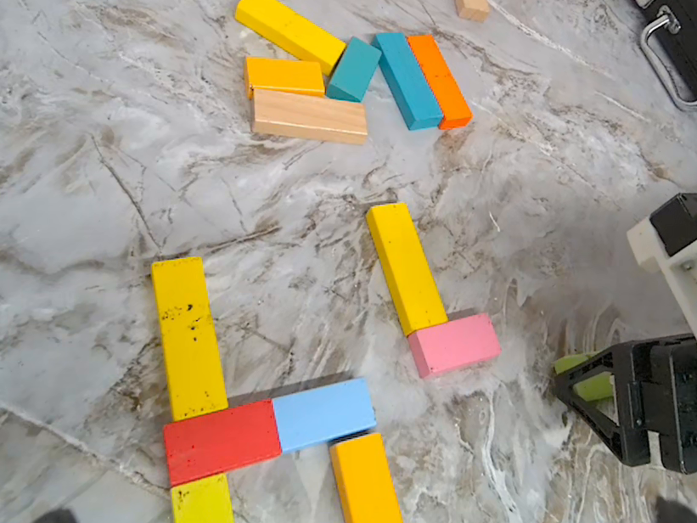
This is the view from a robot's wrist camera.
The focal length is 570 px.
The spot at (628, 85) is more remote from the camera than the spot at (329, 189) by 0.171 meters.
In camera coordinates, the spot at (478, 350) has a depth of 0.395 meters.
Comparing the spot at (102, 424) with the spot at (598, 420), the nearer to the camera is the spot at (102, 424).
